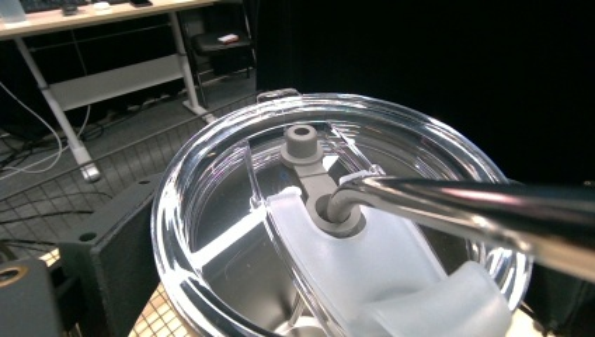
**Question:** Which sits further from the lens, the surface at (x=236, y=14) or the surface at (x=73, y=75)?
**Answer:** the surface at (x=236, y=14)

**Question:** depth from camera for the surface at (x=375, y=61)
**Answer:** 1.14 m

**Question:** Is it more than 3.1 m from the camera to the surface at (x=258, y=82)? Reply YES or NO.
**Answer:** NO

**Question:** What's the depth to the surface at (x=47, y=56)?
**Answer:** 1.57 m

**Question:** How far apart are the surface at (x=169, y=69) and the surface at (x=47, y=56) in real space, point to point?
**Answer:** 0.60 m

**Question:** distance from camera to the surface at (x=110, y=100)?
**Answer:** 1.99 m

